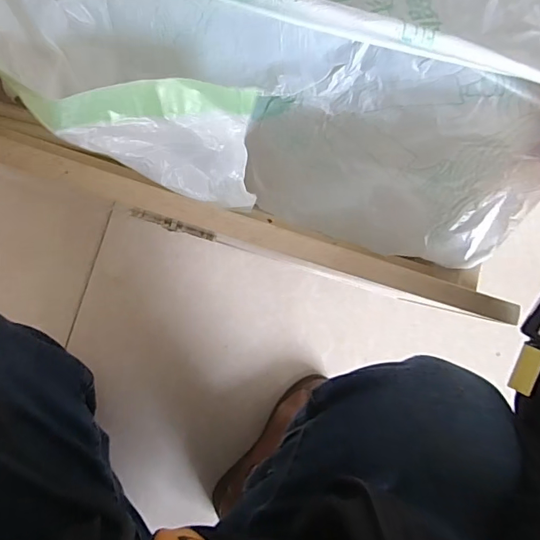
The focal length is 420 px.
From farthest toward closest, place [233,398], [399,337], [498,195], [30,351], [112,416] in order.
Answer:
1. [399,337]
2. [233,398]
3. [112,416]
4. [498,195]
5. [30,351]

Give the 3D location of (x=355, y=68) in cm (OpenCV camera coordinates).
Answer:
(6.6, -15.8, 32.4)

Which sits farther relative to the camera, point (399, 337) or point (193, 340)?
point (399, 337)

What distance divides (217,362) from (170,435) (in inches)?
4.70

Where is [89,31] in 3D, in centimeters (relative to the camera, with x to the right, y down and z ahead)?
(-12.6, -16.6, 25.9)

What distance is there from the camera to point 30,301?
52.7cm

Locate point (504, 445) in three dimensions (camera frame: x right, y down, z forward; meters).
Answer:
(0.148, 0.110, 0.325)

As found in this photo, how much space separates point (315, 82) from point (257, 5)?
0.317ft

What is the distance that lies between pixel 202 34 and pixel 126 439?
53.7 centimetres

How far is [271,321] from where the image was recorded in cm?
66.5

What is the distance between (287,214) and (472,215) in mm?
160

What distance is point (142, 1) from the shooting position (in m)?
0.25

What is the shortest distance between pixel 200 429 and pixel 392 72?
1.745ft

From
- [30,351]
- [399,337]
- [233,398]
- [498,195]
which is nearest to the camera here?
[30,351]

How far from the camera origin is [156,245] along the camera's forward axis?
60.9cm

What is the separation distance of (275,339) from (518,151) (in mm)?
415

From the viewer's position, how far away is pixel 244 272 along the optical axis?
64.8cm

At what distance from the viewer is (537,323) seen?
12.95 inches

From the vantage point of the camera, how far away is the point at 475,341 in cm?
75.4

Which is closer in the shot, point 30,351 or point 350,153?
point 30,351

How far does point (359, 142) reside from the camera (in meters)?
0.38

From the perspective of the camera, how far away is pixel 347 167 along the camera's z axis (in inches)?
15.74

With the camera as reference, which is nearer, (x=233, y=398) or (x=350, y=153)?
(x=350, y=153)
